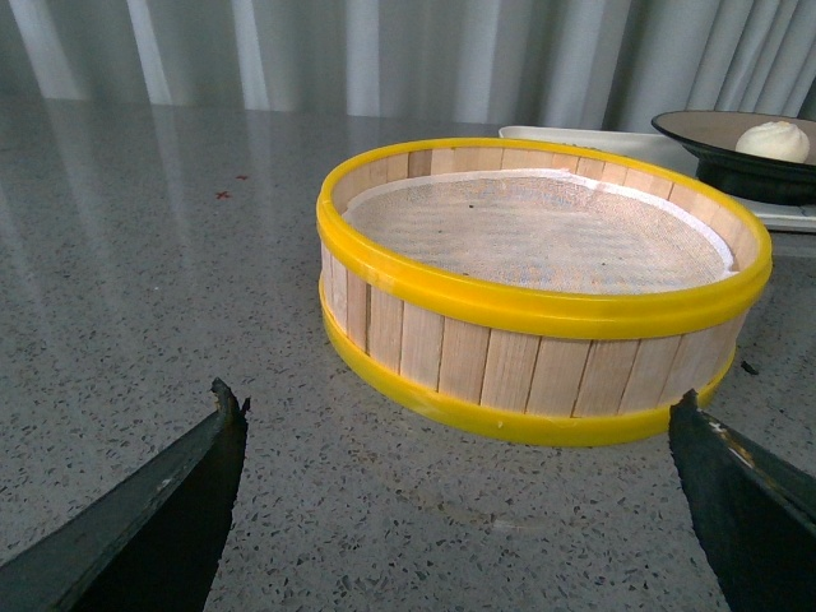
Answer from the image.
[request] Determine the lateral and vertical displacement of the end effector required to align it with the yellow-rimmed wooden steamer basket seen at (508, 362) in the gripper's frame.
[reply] Right 1.1 in and down 1.5 in
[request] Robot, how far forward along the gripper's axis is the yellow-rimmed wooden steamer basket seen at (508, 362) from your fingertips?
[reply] 2.9 in
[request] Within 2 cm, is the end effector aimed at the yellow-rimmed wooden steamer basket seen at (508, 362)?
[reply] No
